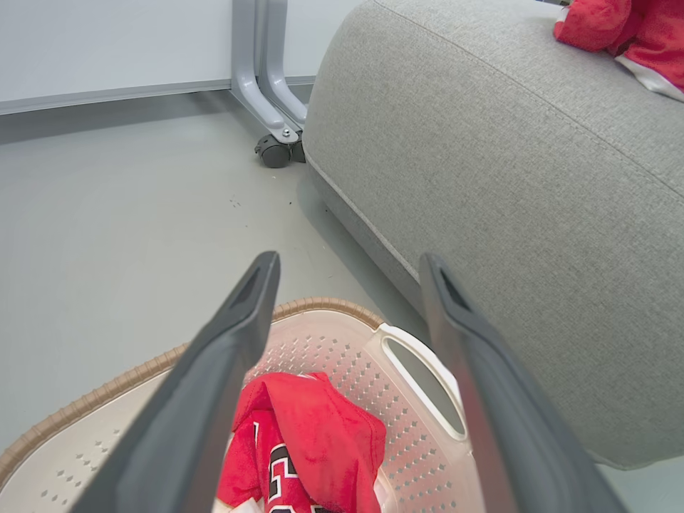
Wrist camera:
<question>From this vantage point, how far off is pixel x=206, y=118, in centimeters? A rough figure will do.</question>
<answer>~69 centimeters</answer>
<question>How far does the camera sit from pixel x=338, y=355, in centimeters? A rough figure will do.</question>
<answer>~34 centimeters</answer>
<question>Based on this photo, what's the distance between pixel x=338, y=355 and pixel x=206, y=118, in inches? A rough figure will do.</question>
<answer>~23 inches</answer>
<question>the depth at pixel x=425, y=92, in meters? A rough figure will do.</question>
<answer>~0.33 meters</answer>
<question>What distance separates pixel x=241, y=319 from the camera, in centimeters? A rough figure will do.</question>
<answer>~8 centimeters</answer>
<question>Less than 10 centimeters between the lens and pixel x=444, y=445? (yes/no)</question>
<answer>no</answer>
